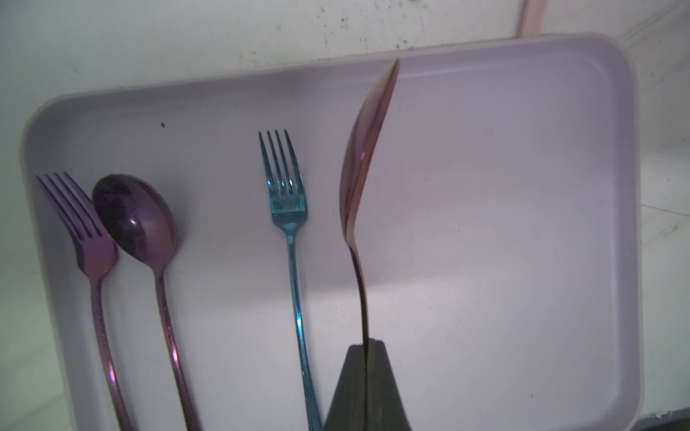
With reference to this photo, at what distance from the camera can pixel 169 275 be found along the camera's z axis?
6.02 inches

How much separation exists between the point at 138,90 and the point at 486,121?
217 millimetres

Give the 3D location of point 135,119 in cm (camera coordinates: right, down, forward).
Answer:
(-13.2, -5.5, 14.8)

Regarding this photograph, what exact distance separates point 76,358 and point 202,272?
9.6 cm

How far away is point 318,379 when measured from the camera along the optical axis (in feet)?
0.541

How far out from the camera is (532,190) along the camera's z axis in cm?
16.6

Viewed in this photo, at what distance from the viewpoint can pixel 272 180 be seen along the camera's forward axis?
0.490 feet

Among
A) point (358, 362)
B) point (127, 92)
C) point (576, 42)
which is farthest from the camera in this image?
point (576, 42)

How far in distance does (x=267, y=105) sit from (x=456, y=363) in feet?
0.684

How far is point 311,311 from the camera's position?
0.161 meters

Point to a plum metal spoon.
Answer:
(360, 160)

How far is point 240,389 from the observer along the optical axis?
16.2 cm

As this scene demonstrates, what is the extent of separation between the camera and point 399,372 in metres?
0.169

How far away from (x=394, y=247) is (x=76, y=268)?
20.1 cm

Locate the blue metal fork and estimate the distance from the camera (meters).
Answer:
(289, 224), 0.149 meters

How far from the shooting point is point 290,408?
0.165m

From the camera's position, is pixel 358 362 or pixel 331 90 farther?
pixel 331 90

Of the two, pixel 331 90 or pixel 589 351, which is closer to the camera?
pixel 331 90

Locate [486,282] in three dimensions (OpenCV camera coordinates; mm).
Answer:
(95, 44, 168)
